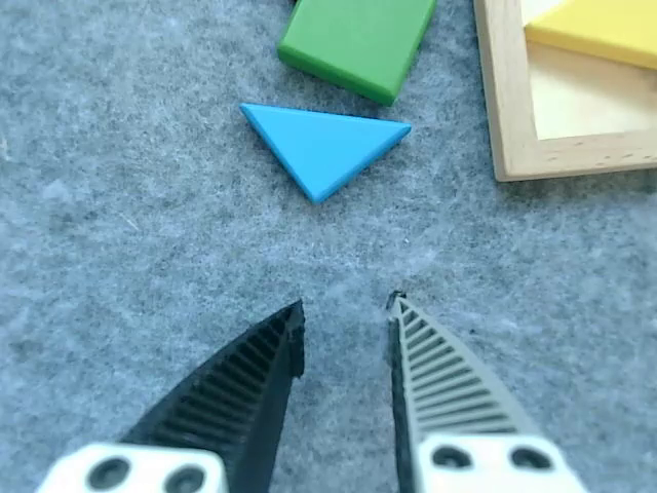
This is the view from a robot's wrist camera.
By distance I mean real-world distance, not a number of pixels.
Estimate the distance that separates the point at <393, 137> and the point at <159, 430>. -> 8.8cm.
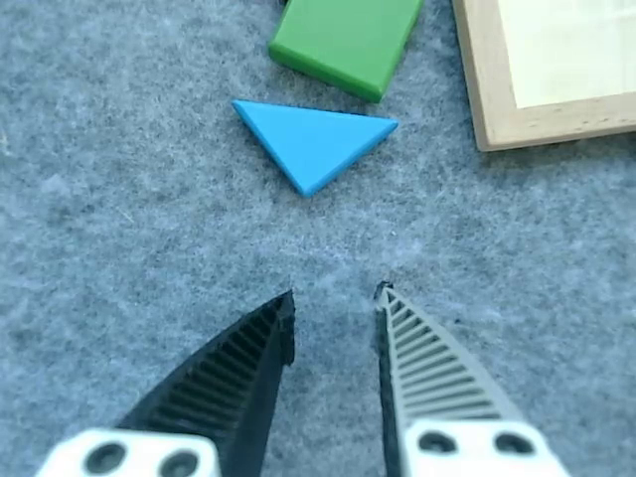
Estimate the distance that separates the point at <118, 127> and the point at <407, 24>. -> 8.6cm.
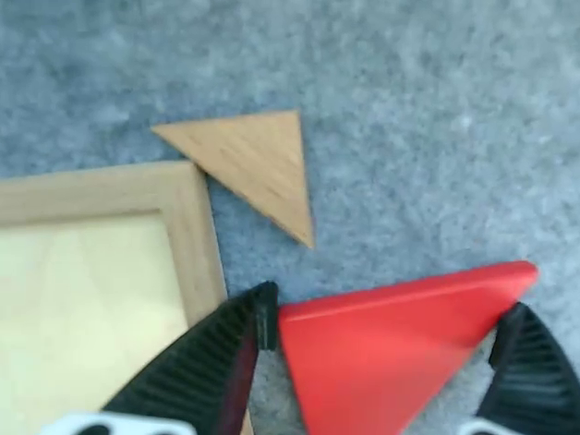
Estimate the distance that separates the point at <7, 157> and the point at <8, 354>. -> 6.1cm.
